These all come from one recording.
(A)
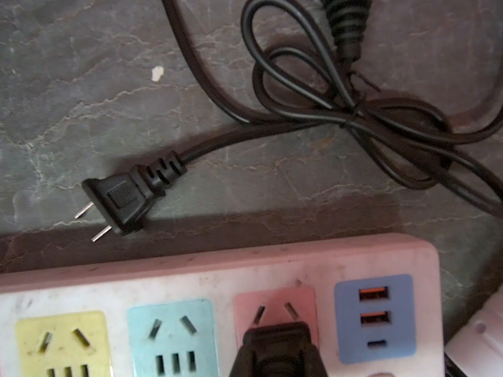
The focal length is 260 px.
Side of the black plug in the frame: left.
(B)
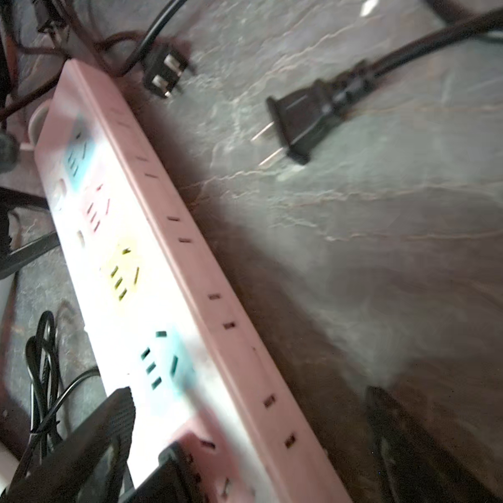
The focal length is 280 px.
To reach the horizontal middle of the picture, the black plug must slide right.
